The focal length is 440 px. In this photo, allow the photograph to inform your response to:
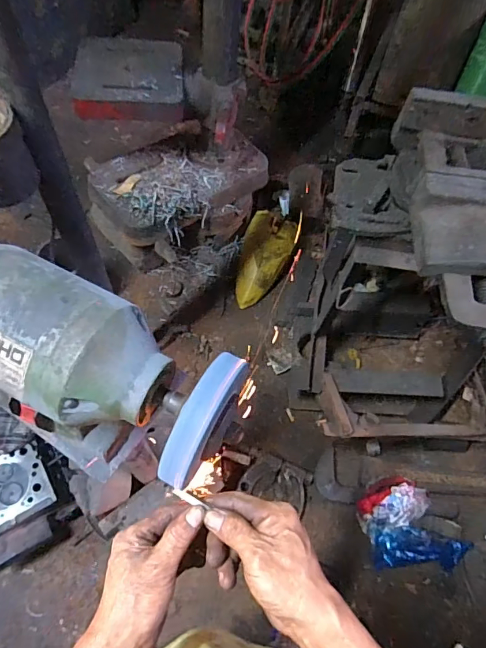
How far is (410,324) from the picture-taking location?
1.507 meters

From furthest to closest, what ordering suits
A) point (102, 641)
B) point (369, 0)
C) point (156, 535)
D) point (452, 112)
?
1. point (369, 0)
2. point (452, 112)
3. point (156, 535)
4. point (102, 641)

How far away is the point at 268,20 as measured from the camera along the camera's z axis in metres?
1.992

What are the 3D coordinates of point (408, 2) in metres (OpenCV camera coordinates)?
(0.615, -1.194, 1.632)

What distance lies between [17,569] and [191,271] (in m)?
1.008

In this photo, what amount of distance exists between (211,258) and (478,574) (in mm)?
1253

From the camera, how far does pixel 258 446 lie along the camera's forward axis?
136.3cm

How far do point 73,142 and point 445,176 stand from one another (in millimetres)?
1859

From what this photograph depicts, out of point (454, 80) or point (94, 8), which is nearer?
point (454, 80)

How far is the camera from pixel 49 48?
215.5cm

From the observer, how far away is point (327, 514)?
1247 mm

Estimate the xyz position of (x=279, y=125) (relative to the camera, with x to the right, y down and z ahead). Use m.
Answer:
(0.169, -0.930, 2.053)

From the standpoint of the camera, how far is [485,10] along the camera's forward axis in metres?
1.631

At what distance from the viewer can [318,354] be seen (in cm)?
129.8

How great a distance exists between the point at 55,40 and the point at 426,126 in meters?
2.054

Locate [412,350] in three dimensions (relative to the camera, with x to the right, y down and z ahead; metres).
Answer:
(0.578, 0.091, 1.492)

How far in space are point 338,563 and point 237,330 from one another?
0.747 meters

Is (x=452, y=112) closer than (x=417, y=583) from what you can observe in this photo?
Yes

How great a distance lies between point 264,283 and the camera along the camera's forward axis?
1.518m

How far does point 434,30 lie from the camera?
1660mm

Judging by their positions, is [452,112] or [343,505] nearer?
[452,112]

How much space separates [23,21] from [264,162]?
4.742 ft

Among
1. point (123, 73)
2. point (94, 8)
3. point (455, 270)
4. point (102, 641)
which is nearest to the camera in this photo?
point (102, 641)
